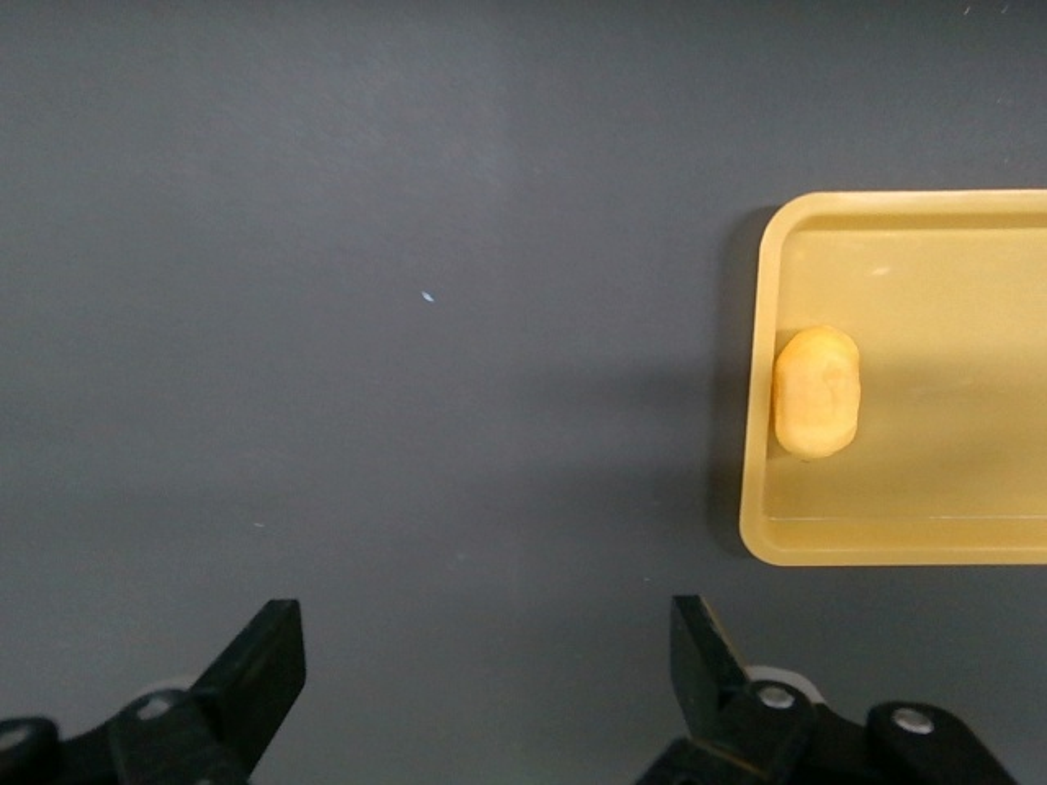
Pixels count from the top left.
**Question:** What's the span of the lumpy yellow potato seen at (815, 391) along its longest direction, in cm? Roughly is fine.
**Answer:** Around 9 cm.

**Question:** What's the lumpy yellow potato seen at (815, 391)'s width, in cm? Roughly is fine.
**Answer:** Around 5 cm.

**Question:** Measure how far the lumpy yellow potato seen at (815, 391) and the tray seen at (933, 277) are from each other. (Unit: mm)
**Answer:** Around 124 mm.

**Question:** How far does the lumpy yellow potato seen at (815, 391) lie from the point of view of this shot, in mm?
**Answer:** Around 408 mm.

